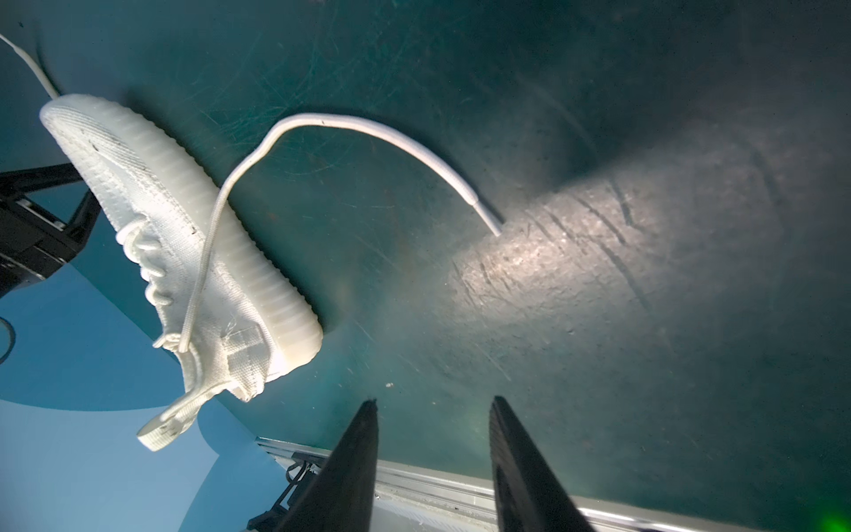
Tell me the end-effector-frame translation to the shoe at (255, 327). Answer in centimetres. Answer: left: 12.7 cm / down: 6.3 cm / forward: 11.0 cm
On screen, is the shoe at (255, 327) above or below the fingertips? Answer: above
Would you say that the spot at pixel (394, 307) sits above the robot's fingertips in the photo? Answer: yes
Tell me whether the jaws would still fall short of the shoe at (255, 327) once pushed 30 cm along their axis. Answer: no
